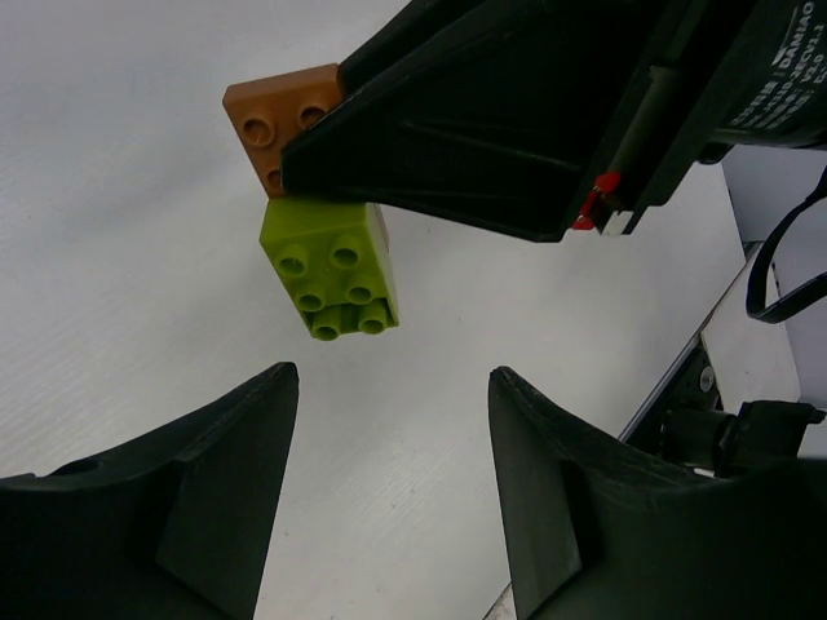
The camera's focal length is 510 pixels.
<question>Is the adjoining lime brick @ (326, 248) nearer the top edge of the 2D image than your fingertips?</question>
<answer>yes</answer>
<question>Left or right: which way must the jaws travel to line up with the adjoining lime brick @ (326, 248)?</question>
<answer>left</answer>
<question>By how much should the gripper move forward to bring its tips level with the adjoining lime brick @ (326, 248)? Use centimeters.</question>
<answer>2.3</answer>
